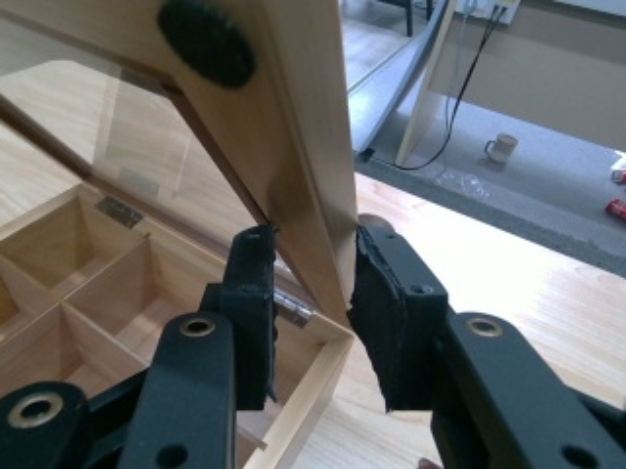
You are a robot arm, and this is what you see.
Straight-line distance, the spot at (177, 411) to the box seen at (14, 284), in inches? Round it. 11 in.
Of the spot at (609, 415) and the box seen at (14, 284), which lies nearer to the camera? The spot at (609, 415).
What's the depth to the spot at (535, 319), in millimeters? 376 mm.
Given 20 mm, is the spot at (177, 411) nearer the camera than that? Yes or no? No.
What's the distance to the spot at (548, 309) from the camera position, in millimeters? 386 mm.
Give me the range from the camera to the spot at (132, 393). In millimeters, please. 65 mm.
